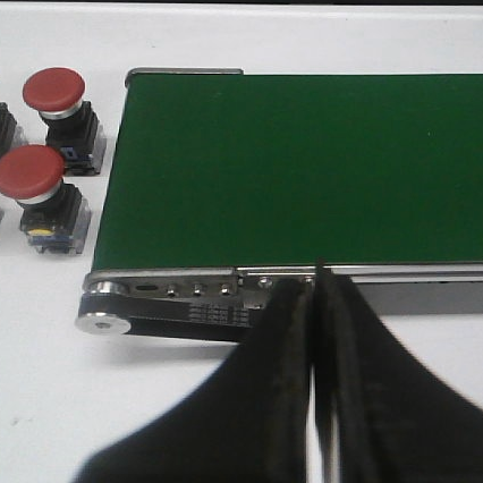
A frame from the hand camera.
Question: To tow the red button @ column 53, row 89 toward the nearer side edge of the picture, do you pull it right?
Answer: No.

Question: If you had to point to where the red button @ column 53, row 89 is, would you point right or left of centre?
Answer: Left.

